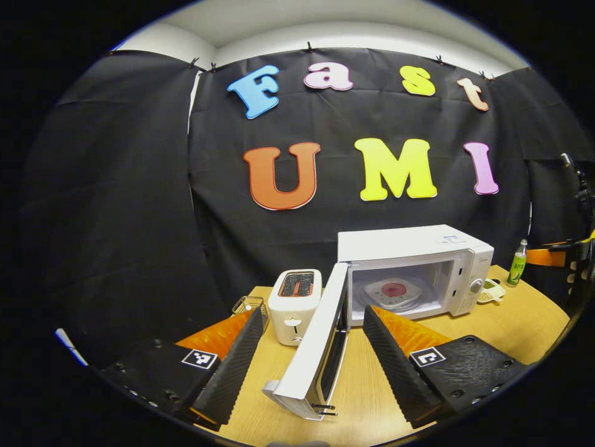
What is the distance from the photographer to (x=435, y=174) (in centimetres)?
66.7

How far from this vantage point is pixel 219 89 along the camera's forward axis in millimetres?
704

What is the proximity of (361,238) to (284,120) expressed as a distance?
61.5cm

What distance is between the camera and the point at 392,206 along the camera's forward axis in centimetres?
72.2

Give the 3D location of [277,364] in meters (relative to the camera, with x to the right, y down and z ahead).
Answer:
(-0.055, 0.358, 0.341)

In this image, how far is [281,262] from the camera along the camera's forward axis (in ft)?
2.601

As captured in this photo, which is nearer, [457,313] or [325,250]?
[457,313]

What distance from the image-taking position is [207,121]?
0.734 metres

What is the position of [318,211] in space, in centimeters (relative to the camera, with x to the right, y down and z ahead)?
(8.1, -5.3, 75.4)

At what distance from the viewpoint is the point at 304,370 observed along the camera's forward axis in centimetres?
13.5

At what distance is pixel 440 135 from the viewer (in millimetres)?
629

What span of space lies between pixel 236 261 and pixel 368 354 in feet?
2.199

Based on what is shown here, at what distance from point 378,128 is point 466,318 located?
83.9 centimetres

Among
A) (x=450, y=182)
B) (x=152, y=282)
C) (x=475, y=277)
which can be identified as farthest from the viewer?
(x=450, y=182)

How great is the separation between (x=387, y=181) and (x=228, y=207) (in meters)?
0.652

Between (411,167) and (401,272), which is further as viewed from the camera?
(411,167)

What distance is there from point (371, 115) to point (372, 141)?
141 millimetres

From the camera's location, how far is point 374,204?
73.1cm

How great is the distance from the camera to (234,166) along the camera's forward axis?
765 mm

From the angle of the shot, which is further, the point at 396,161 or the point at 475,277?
the point at 396,161

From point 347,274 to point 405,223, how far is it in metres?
0.503

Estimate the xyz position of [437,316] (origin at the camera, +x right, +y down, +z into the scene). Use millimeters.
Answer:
(384, 298, 391)

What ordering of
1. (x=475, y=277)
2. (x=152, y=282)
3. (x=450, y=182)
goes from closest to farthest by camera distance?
(x=475, y=277) < (x=152, y=282) < (x=450, y=182)
